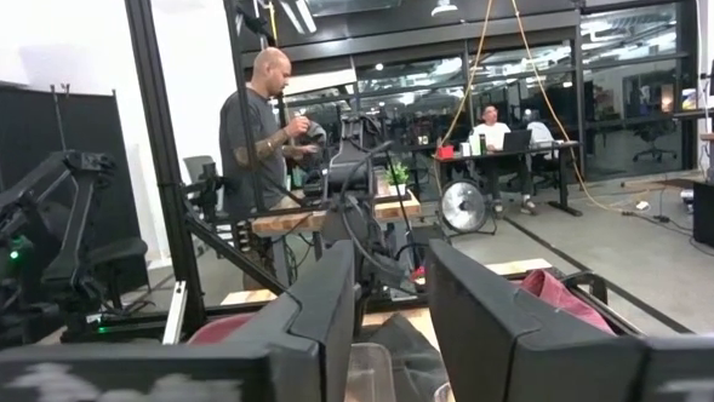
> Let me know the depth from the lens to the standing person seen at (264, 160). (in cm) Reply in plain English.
Roughly 201 centimeters from the viewpoint.
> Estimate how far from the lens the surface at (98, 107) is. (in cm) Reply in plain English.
326 centimeters from the camera.
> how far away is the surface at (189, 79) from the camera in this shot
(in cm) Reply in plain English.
It's roughly 360 centimeters from the lens.
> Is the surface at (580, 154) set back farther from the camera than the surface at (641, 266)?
yes
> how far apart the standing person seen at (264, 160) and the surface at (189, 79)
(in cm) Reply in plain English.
213 centimeters or so.
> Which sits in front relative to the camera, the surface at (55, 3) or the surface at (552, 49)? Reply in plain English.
The nearer one is the surface at (55, 3).
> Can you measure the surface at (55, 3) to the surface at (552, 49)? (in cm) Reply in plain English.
505 centimeters
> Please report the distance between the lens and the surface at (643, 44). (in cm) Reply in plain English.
I'd say 454 centimeters.
